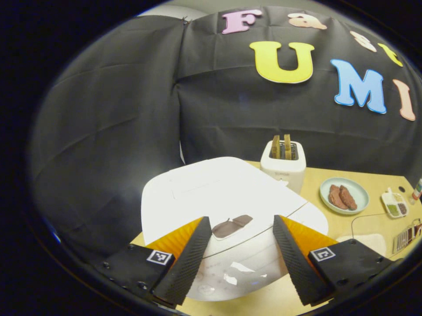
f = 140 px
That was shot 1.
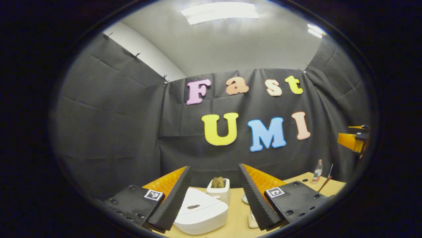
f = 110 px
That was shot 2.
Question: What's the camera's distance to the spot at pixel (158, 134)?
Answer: ~1131 mm.

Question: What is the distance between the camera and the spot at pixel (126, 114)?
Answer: ~749 mm.

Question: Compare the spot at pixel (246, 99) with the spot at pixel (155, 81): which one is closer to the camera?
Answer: The spot at pixel (246, 99).

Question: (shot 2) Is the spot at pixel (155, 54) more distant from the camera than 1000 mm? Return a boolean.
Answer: True

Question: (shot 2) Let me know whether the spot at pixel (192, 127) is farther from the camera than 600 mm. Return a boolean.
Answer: True

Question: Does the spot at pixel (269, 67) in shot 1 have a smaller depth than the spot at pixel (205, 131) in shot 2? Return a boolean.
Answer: True

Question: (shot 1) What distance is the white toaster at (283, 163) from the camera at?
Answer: ~364 mm.

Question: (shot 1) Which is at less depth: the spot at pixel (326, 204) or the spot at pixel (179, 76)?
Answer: The spot at pixel (326, 204).

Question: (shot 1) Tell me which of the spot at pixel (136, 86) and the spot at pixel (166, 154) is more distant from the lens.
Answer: The spot at pixel (166, 154).

